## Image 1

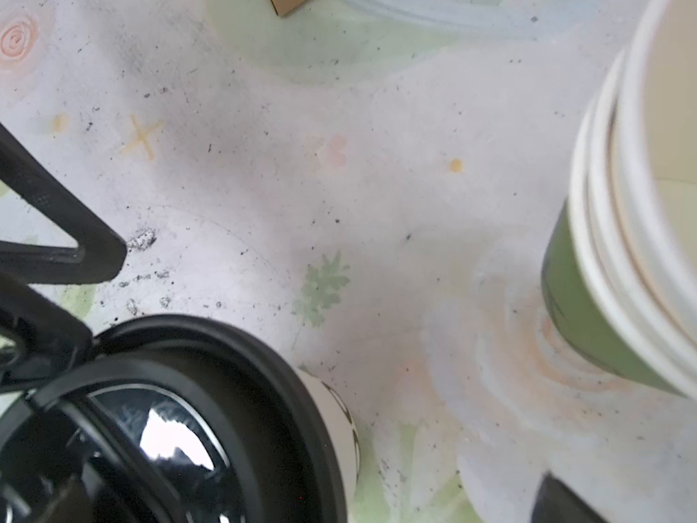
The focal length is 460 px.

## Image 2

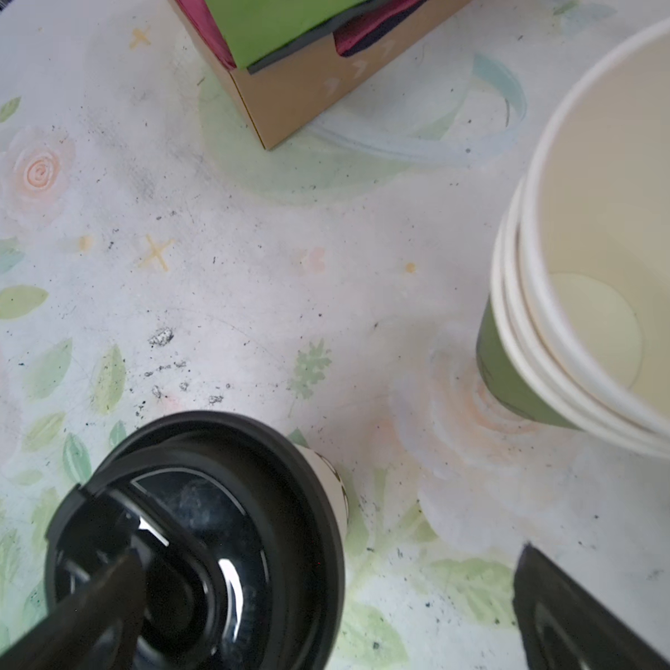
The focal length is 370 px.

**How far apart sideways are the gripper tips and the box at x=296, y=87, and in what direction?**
Left: 1.7 cm

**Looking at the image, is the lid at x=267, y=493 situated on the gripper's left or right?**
Left

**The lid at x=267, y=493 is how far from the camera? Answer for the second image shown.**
Approximately 10.0 cm

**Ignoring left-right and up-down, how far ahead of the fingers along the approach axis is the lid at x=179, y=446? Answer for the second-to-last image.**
Approximately 0.8 cm

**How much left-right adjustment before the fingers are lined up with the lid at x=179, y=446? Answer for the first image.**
Left: 2.7 cm

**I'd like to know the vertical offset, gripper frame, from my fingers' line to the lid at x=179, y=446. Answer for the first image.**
Up: 0.7 cm

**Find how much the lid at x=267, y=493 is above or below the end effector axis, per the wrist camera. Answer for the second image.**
Up: 1.2 cm

